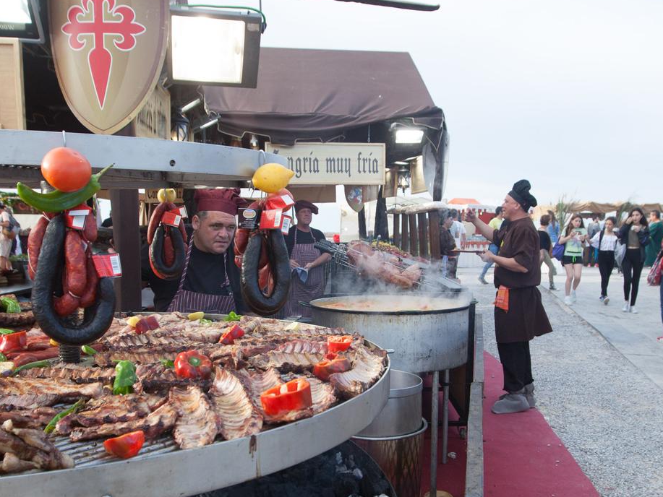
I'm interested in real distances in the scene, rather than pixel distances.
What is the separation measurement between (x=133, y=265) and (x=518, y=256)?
3.79 m

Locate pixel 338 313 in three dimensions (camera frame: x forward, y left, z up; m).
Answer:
(4.55, -0.05, -0.52)

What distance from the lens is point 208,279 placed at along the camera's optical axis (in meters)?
4.98

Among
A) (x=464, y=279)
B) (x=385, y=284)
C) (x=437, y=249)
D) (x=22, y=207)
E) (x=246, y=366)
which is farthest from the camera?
(x=464, y=279)

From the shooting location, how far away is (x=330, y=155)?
10.3m

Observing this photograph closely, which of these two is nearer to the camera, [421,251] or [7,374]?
[7,374]

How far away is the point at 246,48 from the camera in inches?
216

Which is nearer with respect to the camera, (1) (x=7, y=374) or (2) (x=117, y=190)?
(1) (x=7, y=374)

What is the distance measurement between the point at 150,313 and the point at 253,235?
1.11 metres

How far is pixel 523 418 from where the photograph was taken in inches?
247

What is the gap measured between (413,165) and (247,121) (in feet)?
19.6

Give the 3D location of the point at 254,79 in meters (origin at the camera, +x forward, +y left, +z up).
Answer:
(5.63, 0.69, 1.47)

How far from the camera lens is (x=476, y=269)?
1021 inches

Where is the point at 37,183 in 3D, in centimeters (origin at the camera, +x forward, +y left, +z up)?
(324, 155, 32)

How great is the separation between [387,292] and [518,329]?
5.86 feet

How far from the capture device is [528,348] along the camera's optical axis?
6996 mm

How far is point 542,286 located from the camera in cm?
1758

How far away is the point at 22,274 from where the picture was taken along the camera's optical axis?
304 inches

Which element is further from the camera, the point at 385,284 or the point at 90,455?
the point at 385,284

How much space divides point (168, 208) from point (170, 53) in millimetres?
2049

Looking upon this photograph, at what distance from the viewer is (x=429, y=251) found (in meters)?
12.9

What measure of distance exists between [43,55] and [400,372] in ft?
16.6

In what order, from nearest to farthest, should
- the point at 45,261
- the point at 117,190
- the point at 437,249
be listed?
1. the point at 45,261
2. the point at 117,190
3. the point at 437,249
